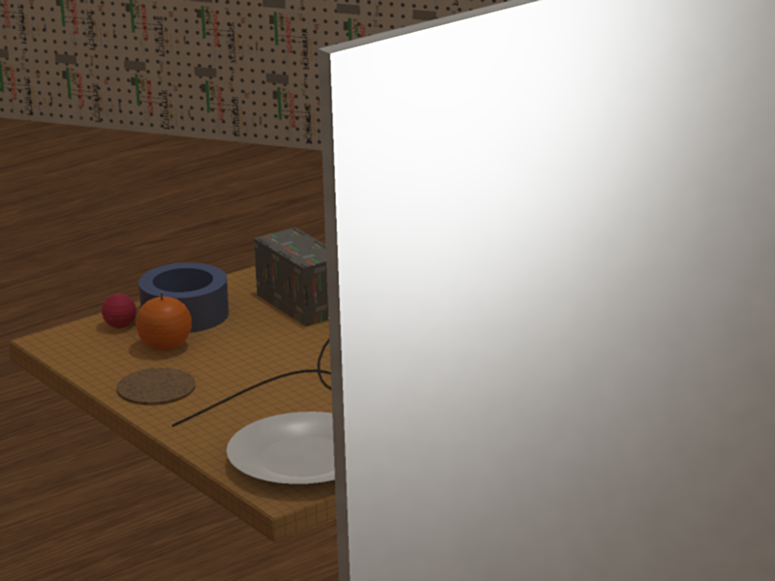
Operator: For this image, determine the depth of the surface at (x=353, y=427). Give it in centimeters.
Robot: about 231 cm
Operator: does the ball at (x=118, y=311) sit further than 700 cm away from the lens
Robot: no
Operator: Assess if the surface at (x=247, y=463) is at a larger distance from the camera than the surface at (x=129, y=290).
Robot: no
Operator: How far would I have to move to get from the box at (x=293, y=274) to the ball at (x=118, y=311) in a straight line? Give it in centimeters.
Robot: about 22 cm
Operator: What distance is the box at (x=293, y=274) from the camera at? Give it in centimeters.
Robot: about 293 cm
